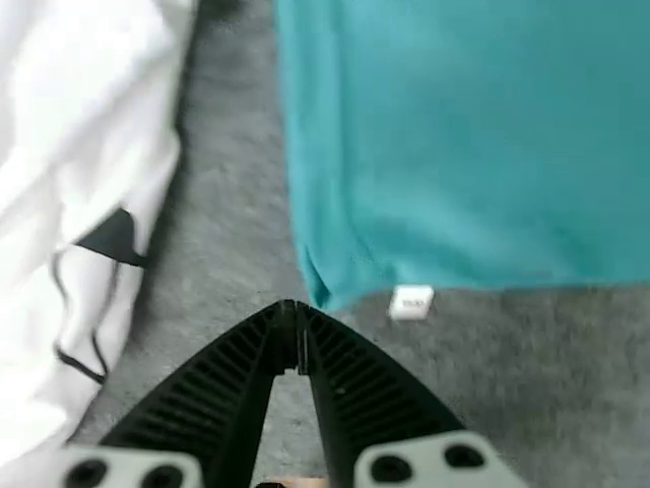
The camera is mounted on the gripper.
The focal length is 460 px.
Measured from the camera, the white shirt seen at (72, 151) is 5.7 inches away.
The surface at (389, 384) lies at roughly 3.7 inches from the camera.
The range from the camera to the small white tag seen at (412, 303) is 7.6 inches.
